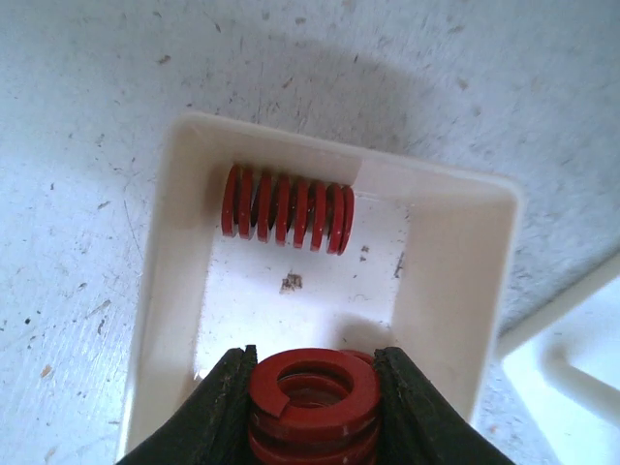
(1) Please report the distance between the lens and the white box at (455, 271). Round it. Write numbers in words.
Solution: Fourteen centimetres.
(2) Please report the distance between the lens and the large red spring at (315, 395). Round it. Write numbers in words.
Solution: Nine centimetres.
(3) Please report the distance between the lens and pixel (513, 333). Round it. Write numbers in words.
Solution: Nineteen centimetres.
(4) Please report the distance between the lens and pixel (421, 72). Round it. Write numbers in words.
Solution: Eighteen centimetres.
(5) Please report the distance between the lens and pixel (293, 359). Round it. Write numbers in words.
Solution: Nine centimetres.
